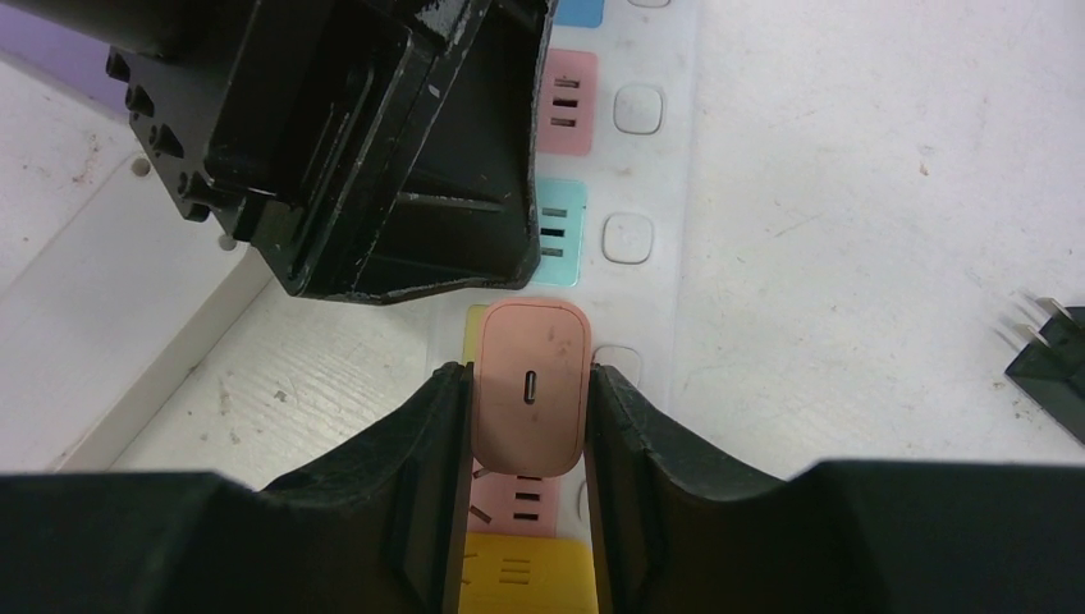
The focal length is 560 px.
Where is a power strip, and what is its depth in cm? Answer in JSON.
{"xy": [616, 105], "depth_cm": 17.3}
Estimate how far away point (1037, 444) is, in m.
0.208
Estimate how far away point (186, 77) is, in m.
0.094
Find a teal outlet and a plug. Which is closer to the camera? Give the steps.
Teal outlet: pixel (559, 195), depth ≈ 17.1 cm
Plug: pixel (1045, 370), depth ≈ 19.4 cm
Compare the depths: 17.1 < 19.4
Answer: teal outlet
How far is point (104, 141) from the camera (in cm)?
20.4
